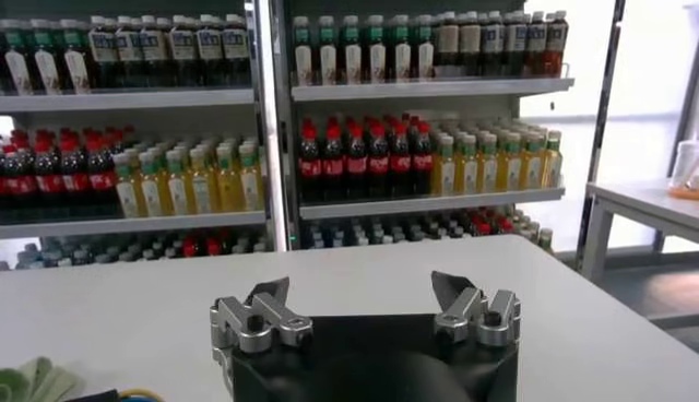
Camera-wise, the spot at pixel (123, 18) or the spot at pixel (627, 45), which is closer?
the spot at pixel (123, 18)
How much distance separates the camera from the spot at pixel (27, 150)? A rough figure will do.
104 centimeters
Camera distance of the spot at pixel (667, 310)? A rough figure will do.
173 centimeters
